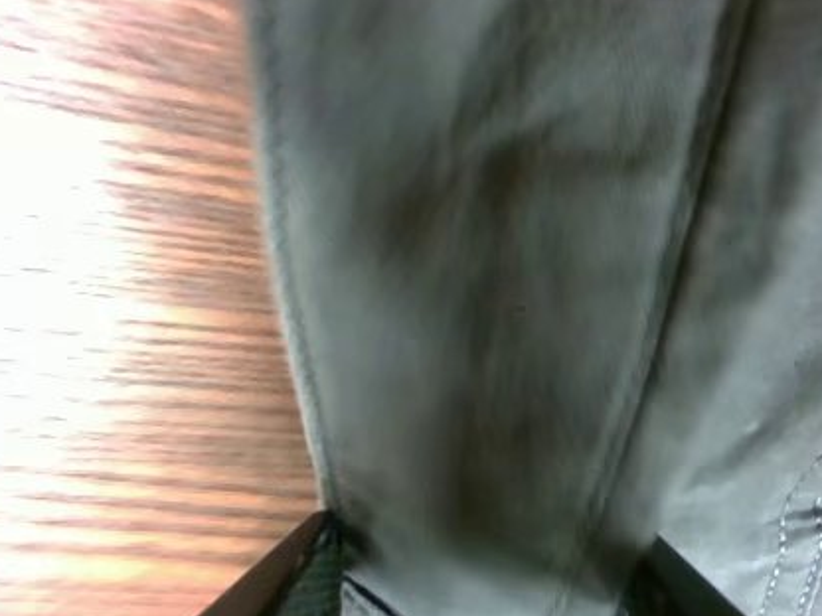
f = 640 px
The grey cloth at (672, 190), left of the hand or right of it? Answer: right
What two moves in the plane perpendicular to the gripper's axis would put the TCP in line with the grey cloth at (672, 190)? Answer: right by 25 millimeters, up by 52 millimeters
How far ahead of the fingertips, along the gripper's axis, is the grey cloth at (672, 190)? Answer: 7 millimeters
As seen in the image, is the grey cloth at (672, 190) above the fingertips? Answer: yes
